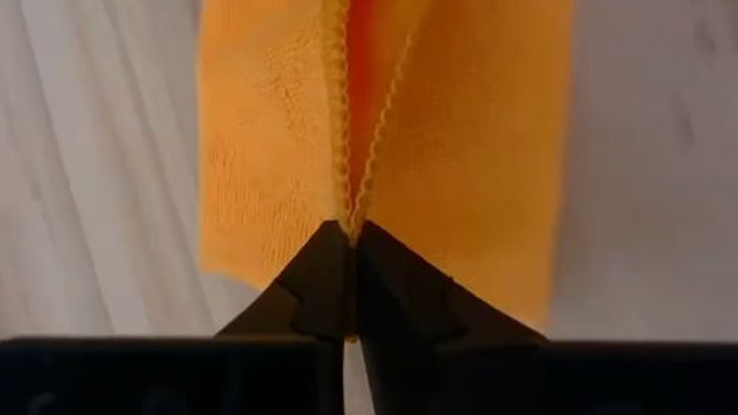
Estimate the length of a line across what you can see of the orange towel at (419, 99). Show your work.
True size: about 12.1 cm
Endpoints: (199, 84), (565, 109)
Size in pixels = sqrt((565 - 199)^2 + (109 - 84)^2) = 367 px
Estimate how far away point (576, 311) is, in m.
0.145
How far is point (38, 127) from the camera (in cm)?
23.2
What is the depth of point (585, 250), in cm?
14.3
